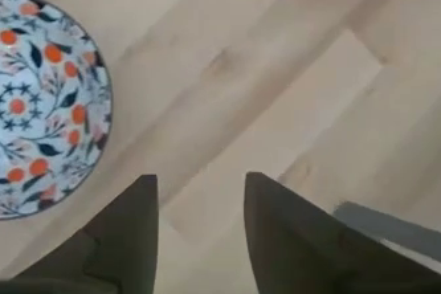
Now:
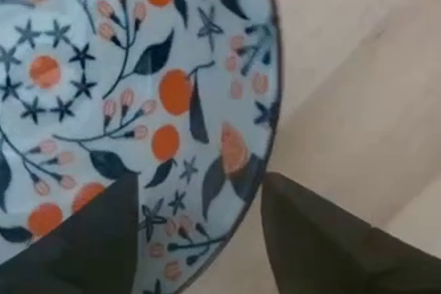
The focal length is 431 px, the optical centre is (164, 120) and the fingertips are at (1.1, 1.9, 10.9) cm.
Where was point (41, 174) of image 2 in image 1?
[13, 155]
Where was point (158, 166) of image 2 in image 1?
[70, 147]
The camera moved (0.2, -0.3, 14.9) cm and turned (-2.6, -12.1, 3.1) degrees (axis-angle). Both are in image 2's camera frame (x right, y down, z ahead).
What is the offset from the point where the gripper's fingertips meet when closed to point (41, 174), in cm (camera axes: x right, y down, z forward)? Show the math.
Match in image 1: (13, 155)
Lens distortion: small
With the camera's turn undone = (13, 155) rotated by (2.6, 12.1, -3.1) degrees = (111, 139)
Shift in x = 111 - 41 = 70 px
Pixels from centre = 111 - 164 = -53 px
Depth = (focal length · move right - pixels from centre · move ahead) / shift = (431 · 0.2 - (-53) · 14.9) / 70 = (86.2 - (-789.7)) / 70 = 875.9 / 70 = 12.5 cm
Right of the camera = (x - centre x) · depth / focal length = (41 - 164) · 12.5 / 431 = -3.6 cm
Down from the camera = (y - centre y) · depth / focal length = (174 - 120) · 12.5 / 431 = 1.6 cm
From the fingertips = (right, down, depth) - fingertips = (-3.6, 1.6, 12.5) - (1.1, 1.9, 10.9) = (-4.7, -0.3, 1.6) cm
Is that point where the fingertips would close? no
